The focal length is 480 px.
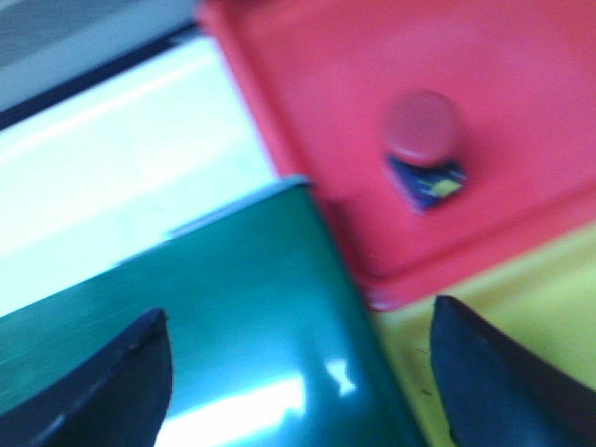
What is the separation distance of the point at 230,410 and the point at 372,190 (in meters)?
0.156

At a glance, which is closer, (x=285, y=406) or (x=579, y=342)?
(x=285, y=406)

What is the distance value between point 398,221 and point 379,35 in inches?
5.36

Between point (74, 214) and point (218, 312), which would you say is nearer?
point (218, 312)

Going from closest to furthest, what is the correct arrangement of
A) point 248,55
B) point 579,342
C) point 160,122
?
point 579,342 → point 248,55 → point 160,122

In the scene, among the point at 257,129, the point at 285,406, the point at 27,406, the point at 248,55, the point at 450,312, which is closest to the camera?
the point at 27,406

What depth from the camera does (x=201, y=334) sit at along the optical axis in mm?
228

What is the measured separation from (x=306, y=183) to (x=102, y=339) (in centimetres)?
12.6

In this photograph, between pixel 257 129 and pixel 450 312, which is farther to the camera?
pixel 257 129

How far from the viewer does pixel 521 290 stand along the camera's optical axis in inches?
10.40

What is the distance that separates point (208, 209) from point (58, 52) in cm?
15.5

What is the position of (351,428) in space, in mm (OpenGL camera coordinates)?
(23, -87, -206)

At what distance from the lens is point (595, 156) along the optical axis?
0.280 meters

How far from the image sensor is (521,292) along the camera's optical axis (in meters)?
0.265

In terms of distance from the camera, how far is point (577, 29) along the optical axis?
30.2 centimetres

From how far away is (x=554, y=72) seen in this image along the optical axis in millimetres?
298

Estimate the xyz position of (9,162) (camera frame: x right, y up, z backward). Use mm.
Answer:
(-223, 47, -368)

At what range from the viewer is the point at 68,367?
0.235 m

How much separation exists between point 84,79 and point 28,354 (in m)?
0.220

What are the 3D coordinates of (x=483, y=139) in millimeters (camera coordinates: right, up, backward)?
(115, 52, -297)

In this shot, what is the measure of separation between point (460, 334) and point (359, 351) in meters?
0.120

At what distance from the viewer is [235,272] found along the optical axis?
232 millimetres

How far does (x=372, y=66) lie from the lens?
327mm
